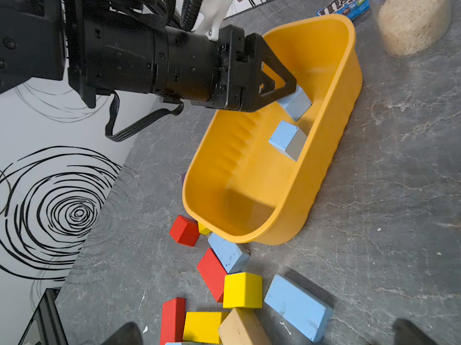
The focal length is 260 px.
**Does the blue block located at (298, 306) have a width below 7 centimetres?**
Yep

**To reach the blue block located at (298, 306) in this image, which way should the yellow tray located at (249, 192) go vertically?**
down

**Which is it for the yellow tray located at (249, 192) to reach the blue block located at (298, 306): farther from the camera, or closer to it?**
closer

